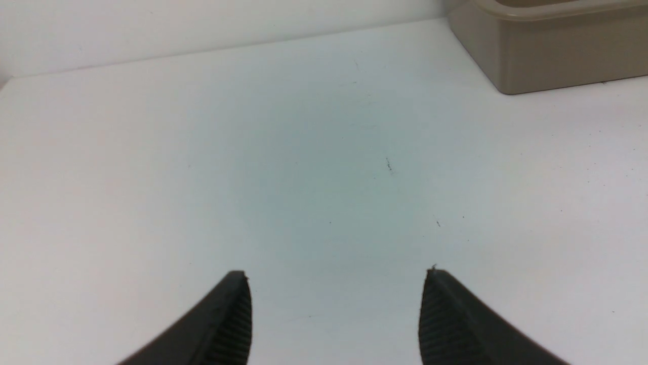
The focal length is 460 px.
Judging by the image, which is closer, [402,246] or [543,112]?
[402,246]

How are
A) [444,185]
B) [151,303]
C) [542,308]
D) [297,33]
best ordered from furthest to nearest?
[297,33], [444,185], [151,303], [542,308]

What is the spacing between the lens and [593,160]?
1.159 ft

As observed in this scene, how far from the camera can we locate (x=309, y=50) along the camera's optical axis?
529 mm

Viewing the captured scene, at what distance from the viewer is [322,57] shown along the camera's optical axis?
0.514 m

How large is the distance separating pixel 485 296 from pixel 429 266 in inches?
1.49

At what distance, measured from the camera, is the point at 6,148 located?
0.438 meters

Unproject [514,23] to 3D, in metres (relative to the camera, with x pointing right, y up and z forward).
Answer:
(0.145, 0.127, 0.355)

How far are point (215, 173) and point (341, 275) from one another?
0.152 meters

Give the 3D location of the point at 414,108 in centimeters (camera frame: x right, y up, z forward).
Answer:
(8.2, 7.5, 42.7)

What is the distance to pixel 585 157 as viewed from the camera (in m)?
0.357

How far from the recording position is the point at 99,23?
521 millimetres

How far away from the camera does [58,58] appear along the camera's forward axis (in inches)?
21.31

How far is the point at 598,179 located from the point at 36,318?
39.9 centimetres

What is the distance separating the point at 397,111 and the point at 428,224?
142 mm

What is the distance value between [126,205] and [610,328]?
0.341 meters

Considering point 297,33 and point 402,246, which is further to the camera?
point 297,33

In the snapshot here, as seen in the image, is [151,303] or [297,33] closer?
[151,303]

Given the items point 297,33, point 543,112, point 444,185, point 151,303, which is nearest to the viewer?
point 151,303

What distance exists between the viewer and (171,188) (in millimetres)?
374

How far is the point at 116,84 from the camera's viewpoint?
1.673 ft

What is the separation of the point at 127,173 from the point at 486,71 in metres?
0.343

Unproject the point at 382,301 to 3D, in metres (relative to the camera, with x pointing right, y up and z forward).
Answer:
(0.034, -0.070, 0.280)
